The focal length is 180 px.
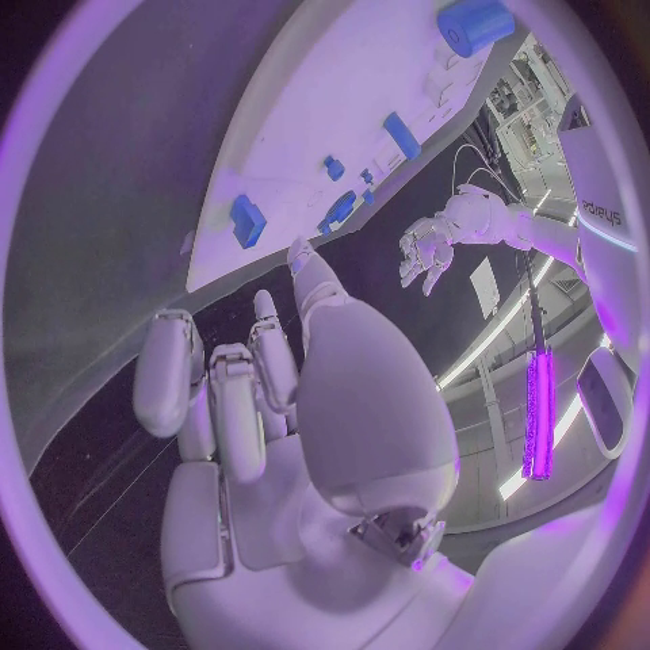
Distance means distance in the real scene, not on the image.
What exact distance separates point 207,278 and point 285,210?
0.315 feet

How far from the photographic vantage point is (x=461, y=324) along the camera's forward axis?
104.1cm

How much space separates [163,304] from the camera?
129 millimetres

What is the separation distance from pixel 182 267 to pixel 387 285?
1.060 metres

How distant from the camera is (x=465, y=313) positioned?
1.024 meters

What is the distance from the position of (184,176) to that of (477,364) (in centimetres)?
319.3

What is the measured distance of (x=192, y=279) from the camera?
0.137 meters

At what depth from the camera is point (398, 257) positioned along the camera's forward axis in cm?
98.8

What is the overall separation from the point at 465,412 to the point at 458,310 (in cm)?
191.0

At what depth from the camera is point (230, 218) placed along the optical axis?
0.375ft

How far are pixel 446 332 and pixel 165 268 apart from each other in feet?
4.463

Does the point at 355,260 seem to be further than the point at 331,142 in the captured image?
Yes

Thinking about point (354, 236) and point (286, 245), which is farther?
point (354, 236)

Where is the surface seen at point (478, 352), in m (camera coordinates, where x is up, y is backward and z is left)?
(-0.318, -1.962, -2.214)

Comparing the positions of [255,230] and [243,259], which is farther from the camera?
[243,259]

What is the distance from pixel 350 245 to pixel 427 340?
697 millimetres

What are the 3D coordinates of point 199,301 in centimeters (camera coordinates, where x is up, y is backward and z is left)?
(2.2, -18.6, 14.0)

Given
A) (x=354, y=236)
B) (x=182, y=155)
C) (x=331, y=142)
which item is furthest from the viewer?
(x=354, y=236)

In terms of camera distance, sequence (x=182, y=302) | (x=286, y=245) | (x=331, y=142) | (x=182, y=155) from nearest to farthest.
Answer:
(x=182, y=155) < (x=331, y=142) < (x=182, y=302) < (x=286, y=245)

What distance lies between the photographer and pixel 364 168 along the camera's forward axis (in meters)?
0.227

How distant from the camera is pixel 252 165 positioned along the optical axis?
7.6 cm

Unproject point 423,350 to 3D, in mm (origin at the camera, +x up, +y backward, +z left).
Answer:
(-136, -1087, -682)

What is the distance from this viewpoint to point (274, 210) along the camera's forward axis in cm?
15.8
